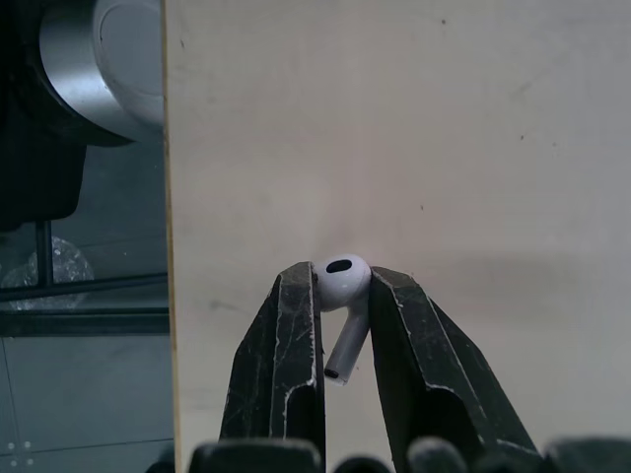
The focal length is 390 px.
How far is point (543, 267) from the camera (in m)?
0.100
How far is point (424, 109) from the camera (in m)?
0.100
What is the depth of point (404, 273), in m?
0.101
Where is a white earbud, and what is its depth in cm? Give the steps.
Position in the image: (345, 273)
Edge pixels: (341, 255), (352, 370)
Size in the image = √((352 - 341)² + (370 - 255)²) = 116 px
Real size ≈ 2.9 cm
Depth = focal length · real size / size in the image = 390 · 2.9 / 116 = 9.8 cm
